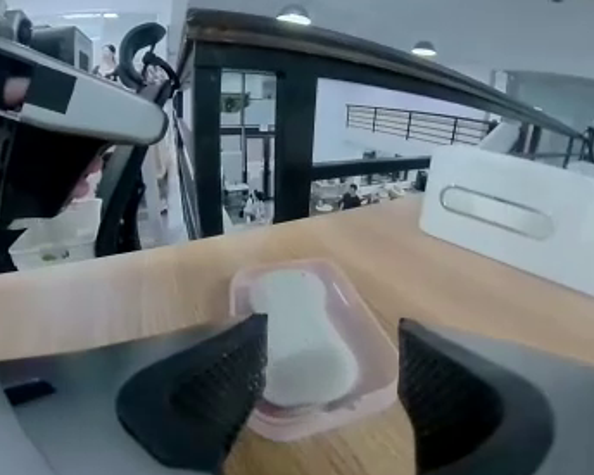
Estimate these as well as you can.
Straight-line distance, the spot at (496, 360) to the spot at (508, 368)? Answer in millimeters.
5 mm
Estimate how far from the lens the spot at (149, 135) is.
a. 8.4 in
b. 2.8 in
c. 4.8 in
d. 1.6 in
c
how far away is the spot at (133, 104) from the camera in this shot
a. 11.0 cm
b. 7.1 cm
a
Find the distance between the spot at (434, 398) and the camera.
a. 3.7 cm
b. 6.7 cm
b
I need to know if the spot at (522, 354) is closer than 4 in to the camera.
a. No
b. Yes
b
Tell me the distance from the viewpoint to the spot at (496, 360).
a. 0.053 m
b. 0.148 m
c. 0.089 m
a
